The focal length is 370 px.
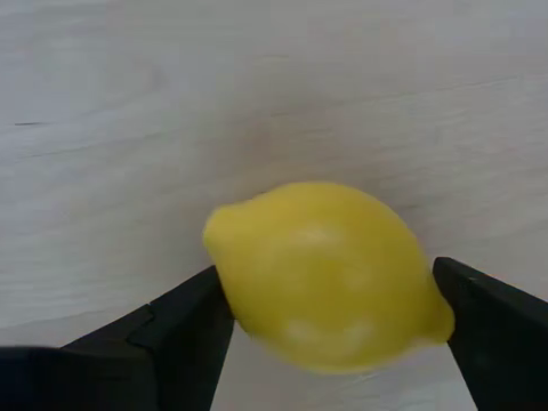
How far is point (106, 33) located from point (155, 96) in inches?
0.77

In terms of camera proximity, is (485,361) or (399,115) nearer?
(485,361)

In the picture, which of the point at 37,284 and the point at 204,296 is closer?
the point at 204,296

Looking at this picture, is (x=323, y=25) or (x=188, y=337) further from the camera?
(x=323, y=25)

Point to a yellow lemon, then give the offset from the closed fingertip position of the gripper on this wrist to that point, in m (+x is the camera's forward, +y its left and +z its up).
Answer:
(323, 274), offset (-0.035, 0.006, 0.006)

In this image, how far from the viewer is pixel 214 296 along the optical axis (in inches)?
3.56

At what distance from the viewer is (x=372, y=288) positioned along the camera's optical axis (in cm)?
7.4

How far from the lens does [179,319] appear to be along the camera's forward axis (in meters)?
0.073

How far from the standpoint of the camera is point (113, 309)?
0.370 feet

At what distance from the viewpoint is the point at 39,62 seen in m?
0.099

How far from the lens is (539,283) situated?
11.8cm

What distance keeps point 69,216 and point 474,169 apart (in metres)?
0.120

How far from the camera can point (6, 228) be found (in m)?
0.107

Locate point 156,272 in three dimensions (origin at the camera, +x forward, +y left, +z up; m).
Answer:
(0.111, 0.035, -0.020)

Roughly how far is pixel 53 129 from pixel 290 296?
0.079 metres

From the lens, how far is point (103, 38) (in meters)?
0.099

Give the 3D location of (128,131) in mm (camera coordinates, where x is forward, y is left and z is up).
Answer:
(103, 40, 20)

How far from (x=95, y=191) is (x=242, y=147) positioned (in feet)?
0.141
